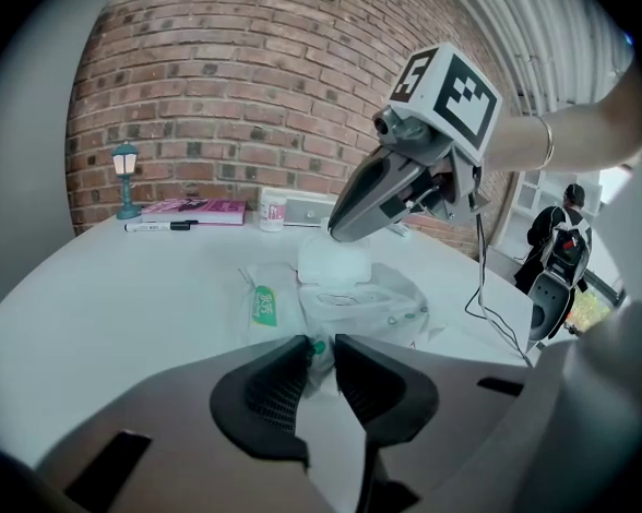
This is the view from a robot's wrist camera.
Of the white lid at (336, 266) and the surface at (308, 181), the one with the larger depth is the surface at (308, 181).
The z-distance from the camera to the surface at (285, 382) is 3 in.
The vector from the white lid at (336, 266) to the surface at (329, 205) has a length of 11 in.
